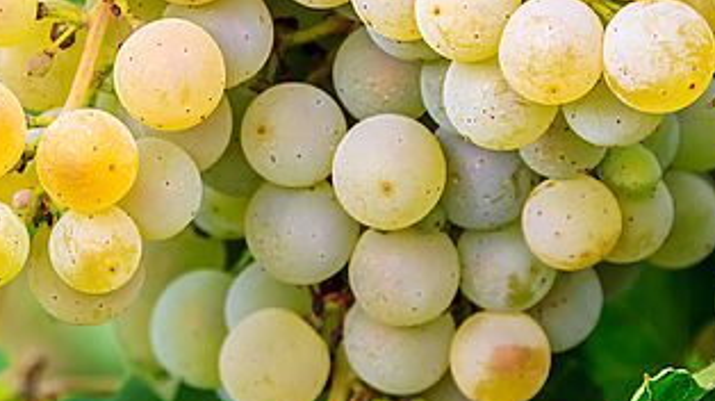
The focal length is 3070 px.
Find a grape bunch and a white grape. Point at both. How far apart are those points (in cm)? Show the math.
Grape bunch: pixel (344, 78), depth ~ 45.0 cm
White grape: pixel (659, 55), depth ~ 41.6 cm
Offset across the image ~ 3.9 cm
Depth offset = 45.0 - 41.6 = 3.4 cm
Straight-line distance = sqrt(offset across the image**2 + depth offset**2) = sqrt(3.9**2 + 3.4**2) = 5.2 cm
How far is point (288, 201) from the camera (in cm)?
45.3
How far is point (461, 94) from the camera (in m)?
0.431
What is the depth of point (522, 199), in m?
0.451
